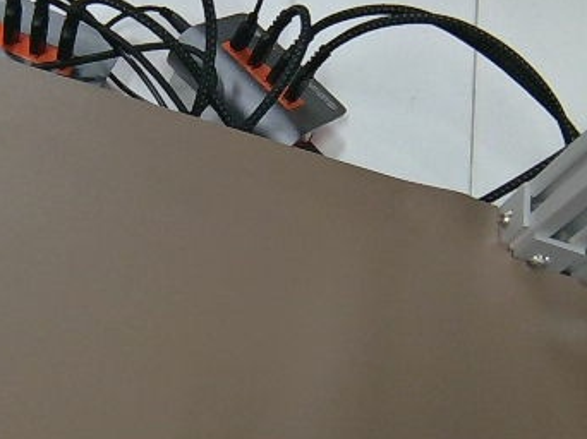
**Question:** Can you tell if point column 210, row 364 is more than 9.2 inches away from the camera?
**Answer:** Yes

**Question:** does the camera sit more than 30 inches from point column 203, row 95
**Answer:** No

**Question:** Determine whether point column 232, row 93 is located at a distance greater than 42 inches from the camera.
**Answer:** No

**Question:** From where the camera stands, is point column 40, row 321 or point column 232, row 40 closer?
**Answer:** Point column 40, row 321

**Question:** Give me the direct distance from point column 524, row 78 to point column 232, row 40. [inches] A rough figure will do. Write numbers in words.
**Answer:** Seven inches

